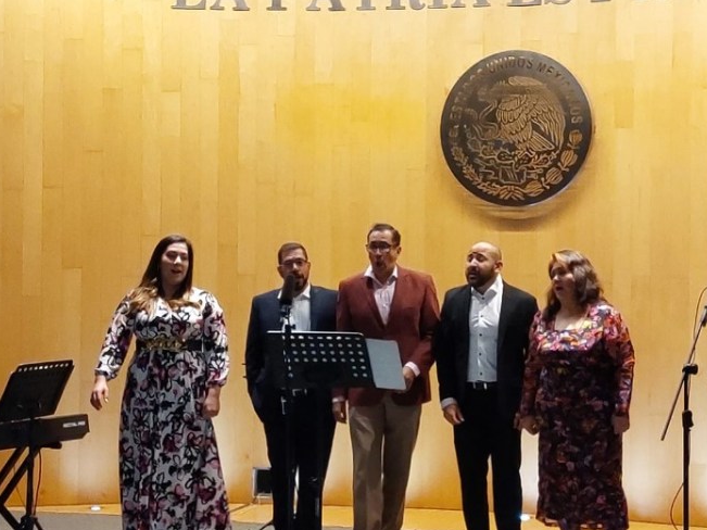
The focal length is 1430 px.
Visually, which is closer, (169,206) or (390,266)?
(390,266)

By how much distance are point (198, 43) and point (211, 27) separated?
0.12 m

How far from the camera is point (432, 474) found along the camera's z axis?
7.78 meters

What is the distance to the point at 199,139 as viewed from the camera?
26.2ft

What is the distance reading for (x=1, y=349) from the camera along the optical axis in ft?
26.1

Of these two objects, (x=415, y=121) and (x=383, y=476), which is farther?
(x=415, y=121)

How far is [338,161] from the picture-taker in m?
7.93

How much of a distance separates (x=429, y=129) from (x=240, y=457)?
209 cm

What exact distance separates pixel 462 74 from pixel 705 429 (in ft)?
7.49

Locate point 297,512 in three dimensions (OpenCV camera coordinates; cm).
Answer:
(-25, 109, 631)

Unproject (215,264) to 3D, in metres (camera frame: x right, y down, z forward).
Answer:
(-0.77, 0.00, 8.00)

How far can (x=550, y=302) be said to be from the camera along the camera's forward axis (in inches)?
225

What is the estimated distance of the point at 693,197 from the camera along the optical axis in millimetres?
7330

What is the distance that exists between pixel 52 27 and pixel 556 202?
2.94 meters

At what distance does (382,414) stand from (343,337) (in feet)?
4.00

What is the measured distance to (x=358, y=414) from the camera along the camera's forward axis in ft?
20.4

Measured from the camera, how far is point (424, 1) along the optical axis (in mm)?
7862

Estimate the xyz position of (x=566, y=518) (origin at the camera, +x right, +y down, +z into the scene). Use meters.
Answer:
(0.84, 1.00, 5.61)

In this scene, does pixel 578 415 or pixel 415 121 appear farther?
pixel 415 121

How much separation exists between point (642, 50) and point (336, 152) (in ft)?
5.75

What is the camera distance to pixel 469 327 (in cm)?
614
